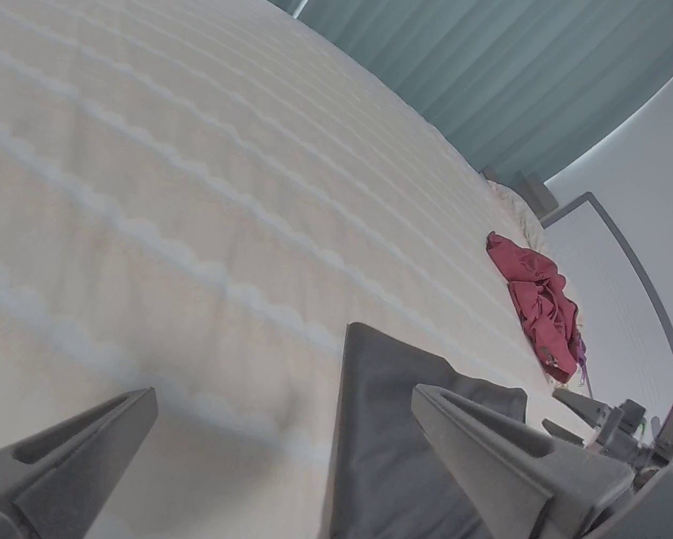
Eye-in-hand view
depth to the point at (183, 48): 0.27 metres
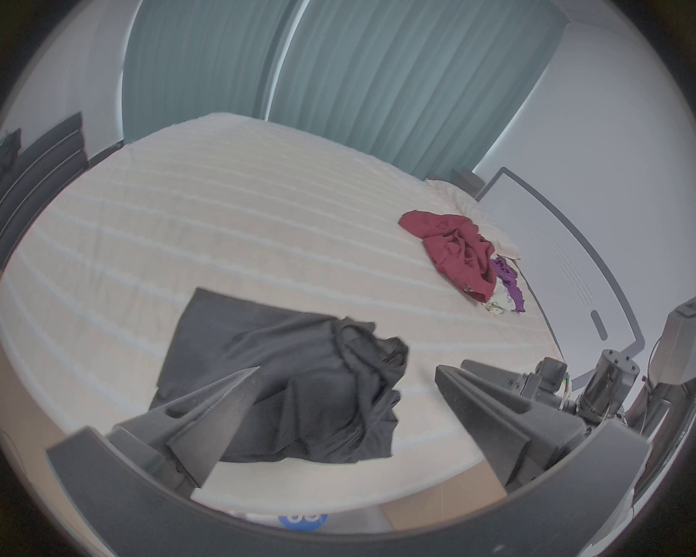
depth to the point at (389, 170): 1.00 metres
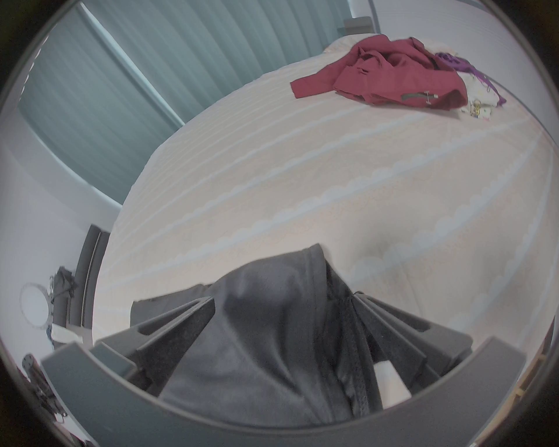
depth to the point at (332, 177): 0.16 metres
